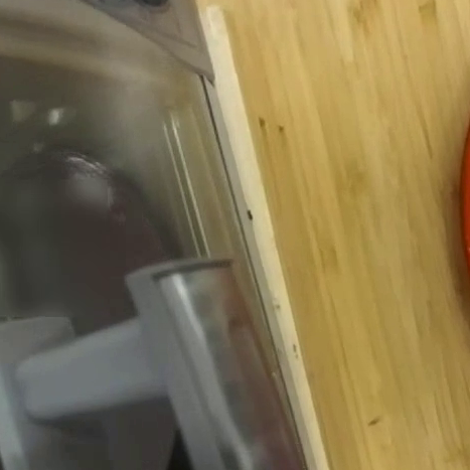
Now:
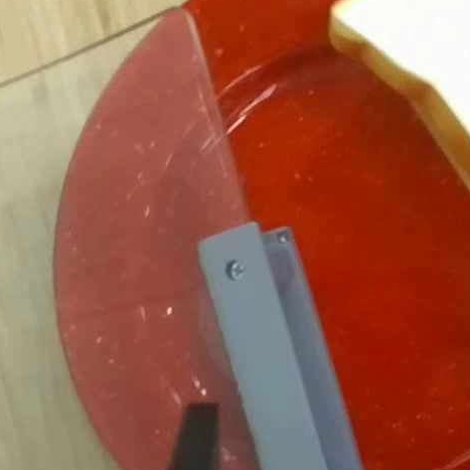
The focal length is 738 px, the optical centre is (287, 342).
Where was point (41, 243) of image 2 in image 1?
[422, 161]
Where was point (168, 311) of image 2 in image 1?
out of view
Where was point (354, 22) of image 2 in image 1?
out of view
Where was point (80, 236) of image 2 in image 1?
out of view
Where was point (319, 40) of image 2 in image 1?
out of view
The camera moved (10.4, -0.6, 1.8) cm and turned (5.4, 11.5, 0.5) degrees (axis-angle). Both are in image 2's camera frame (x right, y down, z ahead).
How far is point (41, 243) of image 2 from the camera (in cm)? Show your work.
In image 1: (422, 161)
Lens distortion: small
Without the rotation = (422, 161) rotated by (-5.4, -11.5, -0.5) degrees = (270, 235)
Shift in x = 270 - 41 = 229 px
Pixels from centre = 270 - 287 = -17 px
Depth = (focal length * move right - pixels from centre * move ahead) / shift = (738 * 10.4 - (-17) * 1.8) / 229 = (7675.2 - (-30.6)) / 229 = 7705.8 / 229 = 33.6 cm
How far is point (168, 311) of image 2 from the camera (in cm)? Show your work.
In image 1: out of view, so can't triangulate
Estimated depth ≈ 30.3 cm
